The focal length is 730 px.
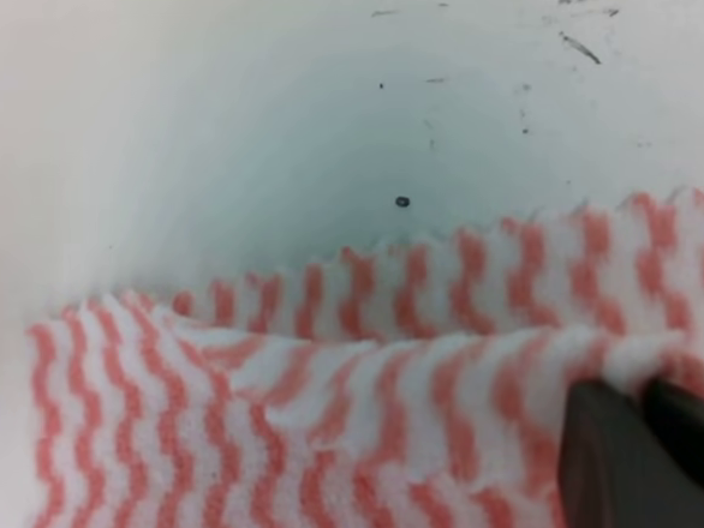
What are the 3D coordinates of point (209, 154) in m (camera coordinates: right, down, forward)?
(-0.042, -0.033, 0.218)

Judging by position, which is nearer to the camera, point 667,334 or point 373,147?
point 667,334

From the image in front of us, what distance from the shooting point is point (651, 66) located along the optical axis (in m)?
0.188

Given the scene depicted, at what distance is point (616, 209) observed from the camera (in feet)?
0.568

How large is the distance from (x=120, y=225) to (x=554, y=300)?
0.131m

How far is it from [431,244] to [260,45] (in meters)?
0.084

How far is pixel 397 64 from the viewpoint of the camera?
0.683 ft

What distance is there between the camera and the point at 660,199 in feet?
0.567

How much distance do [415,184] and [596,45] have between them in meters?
0.058

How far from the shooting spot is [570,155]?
0.188 m

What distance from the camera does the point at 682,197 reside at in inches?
6.62

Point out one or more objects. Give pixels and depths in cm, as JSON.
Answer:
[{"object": "pink towel", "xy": [327, 444], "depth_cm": 15.0}]

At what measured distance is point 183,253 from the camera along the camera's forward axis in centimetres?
21.2

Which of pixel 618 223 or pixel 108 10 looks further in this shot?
pixel 108 10

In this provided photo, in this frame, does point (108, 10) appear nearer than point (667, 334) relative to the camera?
No

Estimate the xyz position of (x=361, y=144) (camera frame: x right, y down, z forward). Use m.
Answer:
(0.002, -0.033, 0.205)

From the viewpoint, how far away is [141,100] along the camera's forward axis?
0.228 m

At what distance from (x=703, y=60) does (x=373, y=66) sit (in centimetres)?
8.5
